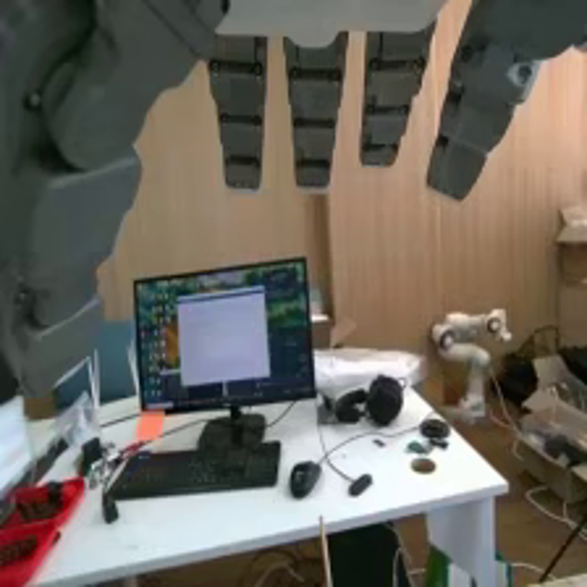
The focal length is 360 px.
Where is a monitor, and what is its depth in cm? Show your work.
Pixel: (226, 334)
Edges: (136, 353), (311, 333)
Size in pixels = sqrt((311 - 136)**2 + (353 - 333)**2) = 176 px
Physical size ~ 53.6 cm
Distance from the camera = focal length * physical size / size in pixels = 360 * 53.6 / 176 = 109.6 cm
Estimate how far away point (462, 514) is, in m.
0.816
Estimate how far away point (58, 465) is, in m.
1.059
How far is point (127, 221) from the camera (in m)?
2.612
